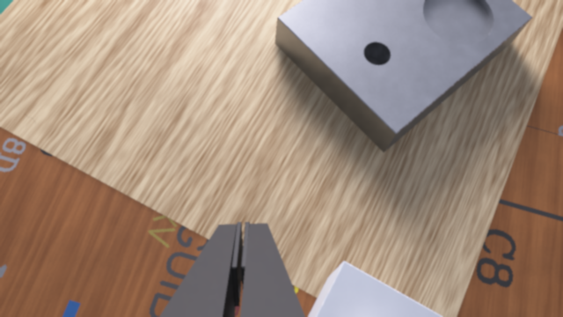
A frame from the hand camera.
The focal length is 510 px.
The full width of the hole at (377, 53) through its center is 0.7 inches.
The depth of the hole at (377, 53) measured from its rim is 0.6 inches.
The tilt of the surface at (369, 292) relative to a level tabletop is 0°.
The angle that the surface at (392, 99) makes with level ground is 0°.
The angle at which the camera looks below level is 68°.
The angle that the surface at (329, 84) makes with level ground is 90°.
